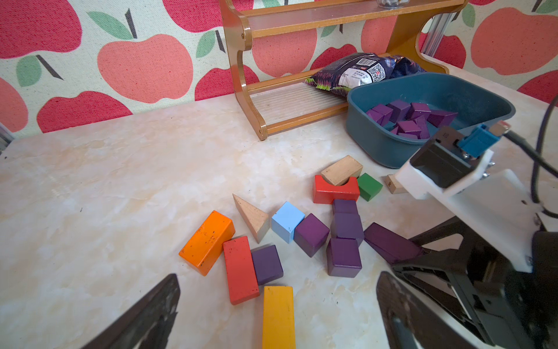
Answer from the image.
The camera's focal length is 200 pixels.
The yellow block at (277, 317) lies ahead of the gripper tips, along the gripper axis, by 0.042 m.
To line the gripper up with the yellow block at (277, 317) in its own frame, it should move 0.002 m to the right and 0.109 m down.
